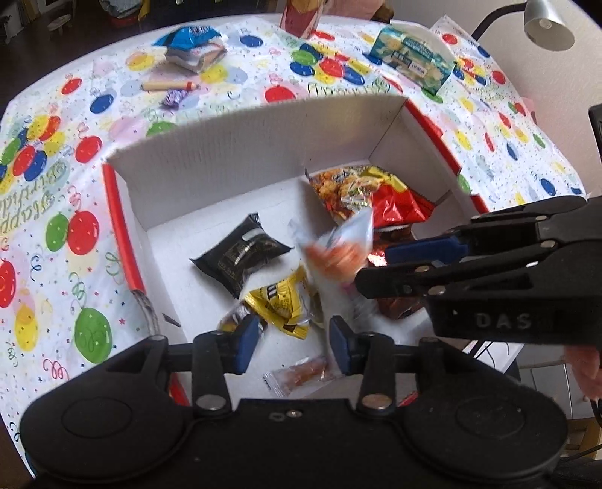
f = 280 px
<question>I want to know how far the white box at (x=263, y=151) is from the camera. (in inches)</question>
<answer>9.2 in</answer>
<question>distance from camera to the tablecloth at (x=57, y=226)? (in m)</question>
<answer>0.219 m</answer>
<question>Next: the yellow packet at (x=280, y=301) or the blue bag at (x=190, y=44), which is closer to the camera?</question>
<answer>The yellow packet</answer>
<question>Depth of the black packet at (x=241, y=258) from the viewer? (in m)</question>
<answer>0.223 m</answer>
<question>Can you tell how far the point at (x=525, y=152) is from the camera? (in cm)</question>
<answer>48.4 cm</answer>
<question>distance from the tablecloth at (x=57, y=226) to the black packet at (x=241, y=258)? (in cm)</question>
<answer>21.6 cm</answer>
